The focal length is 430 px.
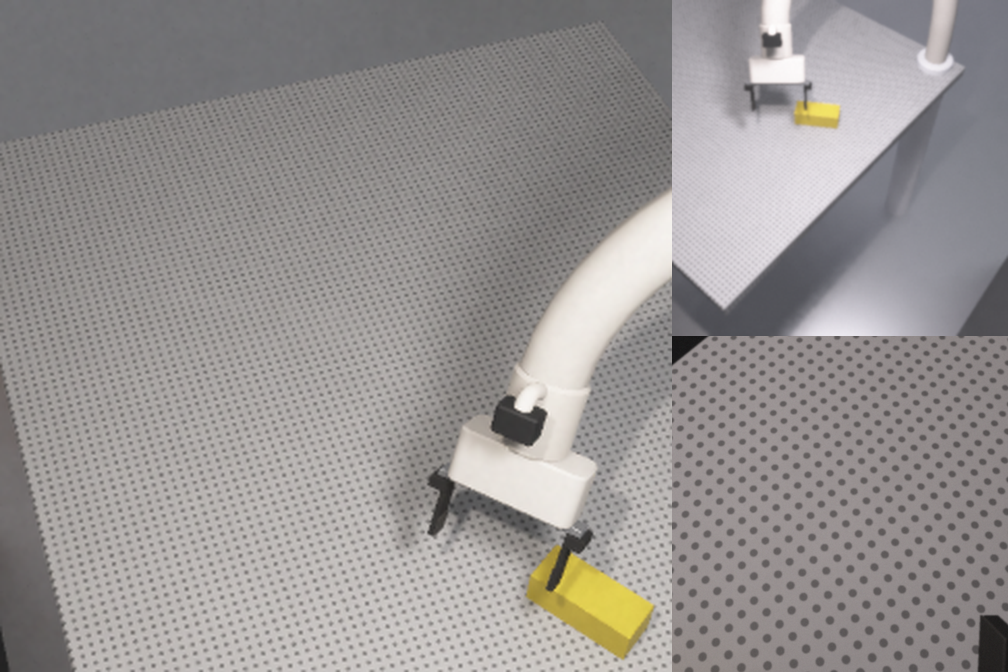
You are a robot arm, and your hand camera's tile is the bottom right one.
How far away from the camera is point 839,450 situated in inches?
9.86

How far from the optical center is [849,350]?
0.280 meters

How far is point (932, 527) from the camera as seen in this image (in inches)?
9.15

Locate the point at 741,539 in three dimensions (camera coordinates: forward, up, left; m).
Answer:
(0.228, -0.019, 0.053)

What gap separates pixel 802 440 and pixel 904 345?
97 mm

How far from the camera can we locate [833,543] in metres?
0.228

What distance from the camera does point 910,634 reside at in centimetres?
21.1

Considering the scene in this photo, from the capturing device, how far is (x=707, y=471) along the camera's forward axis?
24.4 centimetres

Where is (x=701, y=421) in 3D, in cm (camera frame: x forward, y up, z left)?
(25.7, 5.0, 8.5)

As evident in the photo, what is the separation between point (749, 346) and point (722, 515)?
120mm

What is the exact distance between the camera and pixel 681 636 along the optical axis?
20.9cm

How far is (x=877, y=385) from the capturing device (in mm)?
269

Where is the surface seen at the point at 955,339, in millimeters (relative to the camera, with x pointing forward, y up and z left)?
(284, 109, -76)

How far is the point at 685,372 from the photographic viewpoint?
0.272 m
